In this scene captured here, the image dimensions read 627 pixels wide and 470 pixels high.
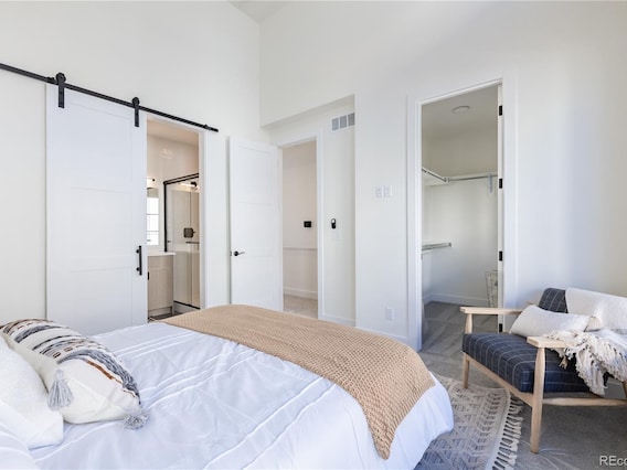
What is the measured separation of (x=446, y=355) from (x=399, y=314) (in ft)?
1.75

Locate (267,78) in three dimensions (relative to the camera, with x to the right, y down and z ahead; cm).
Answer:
(-60, -205, 414)

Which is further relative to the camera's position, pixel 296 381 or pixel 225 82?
pixel 225 82

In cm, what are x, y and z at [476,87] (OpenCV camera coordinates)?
(137, -124, 263)

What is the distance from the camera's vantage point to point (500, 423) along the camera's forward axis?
1825 millimetres

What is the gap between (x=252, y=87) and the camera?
4.15 m

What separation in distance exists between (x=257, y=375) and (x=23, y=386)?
0.68 meters

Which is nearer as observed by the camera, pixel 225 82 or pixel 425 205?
pixel 225 82

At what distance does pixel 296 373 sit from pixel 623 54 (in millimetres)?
2827

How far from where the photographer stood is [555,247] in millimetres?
2269

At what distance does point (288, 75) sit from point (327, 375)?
3.71m

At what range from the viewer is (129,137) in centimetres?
293

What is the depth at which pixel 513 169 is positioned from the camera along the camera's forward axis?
2.41m

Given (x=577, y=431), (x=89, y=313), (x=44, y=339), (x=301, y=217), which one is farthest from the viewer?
(x=301, y=217)

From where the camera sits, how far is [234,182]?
375cm

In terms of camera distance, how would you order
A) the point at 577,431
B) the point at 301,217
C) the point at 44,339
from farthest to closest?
the point at 301,217
the point at 577,431
the point at 44,339

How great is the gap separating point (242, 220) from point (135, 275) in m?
1.30

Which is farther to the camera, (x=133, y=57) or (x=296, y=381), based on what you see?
(x=133, y=57)

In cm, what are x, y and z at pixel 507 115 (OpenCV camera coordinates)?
(151, -93, 244)

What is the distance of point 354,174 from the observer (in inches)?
135

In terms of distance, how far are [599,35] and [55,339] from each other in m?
3.48

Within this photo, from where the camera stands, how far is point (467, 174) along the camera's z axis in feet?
15.8

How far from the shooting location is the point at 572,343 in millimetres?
1631
